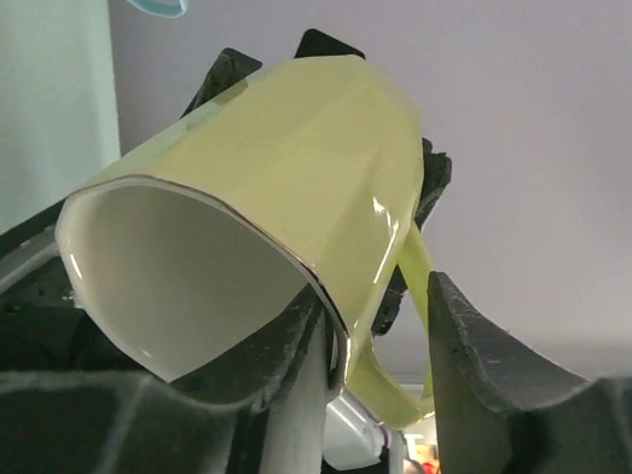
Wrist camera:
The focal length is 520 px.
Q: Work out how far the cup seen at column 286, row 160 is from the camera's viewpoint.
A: About 5.3 inches
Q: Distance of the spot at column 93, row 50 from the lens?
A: About 21.9 inches
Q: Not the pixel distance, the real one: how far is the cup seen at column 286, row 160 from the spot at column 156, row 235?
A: About 1.9 inches
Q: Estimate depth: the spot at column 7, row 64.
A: About 16.8 inches
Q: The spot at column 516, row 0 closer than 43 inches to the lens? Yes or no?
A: Yes
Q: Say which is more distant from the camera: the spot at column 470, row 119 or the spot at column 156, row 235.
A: The spot at column 470, row 119
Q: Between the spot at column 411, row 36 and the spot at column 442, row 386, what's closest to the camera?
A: The spot at column 442, row 386
